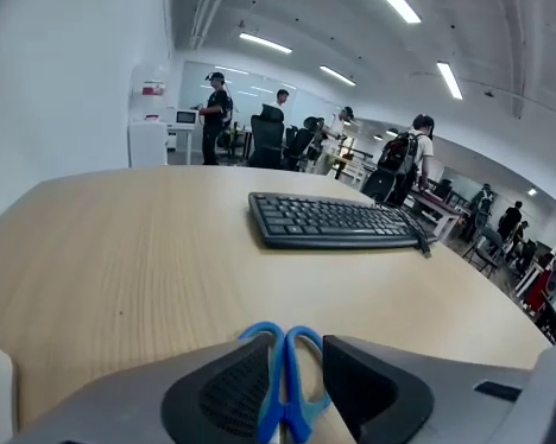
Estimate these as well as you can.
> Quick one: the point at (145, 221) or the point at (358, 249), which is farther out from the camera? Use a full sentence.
Of the point at (358, 249) and the point at (145, 221), the more remote from the camera is the point at (358, 249).
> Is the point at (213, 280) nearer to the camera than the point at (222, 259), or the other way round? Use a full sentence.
Between the point at (222, 259) and the point at (213, 280), the one more in the foreground is the point at (213, 280).
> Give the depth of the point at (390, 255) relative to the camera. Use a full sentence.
From the lens, the point at (390, 255) is about 26.0 centimeters away.
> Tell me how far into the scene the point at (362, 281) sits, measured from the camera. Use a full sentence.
The distance from the camera to the point at (362, 281) comes out to 19.2 centimeters.
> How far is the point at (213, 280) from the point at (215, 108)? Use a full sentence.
From the point at (213, 280) to the point at (215, 108) it is 309.2 centimeters.
